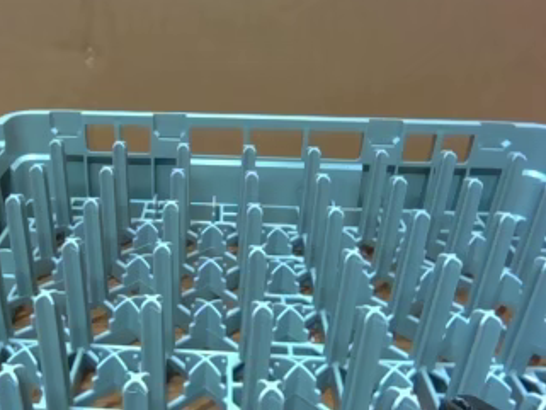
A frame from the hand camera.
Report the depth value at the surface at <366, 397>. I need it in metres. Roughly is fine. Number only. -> 0.28
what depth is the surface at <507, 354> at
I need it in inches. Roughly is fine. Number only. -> 14
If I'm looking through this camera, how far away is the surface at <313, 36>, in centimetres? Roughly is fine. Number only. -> 56
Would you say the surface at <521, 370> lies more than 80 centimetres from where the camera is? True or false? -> false
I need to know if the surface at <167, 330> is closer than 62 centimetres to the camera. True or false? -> true
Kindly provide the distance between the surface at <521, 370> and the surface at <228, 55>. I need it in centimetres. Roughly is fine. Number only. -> 38
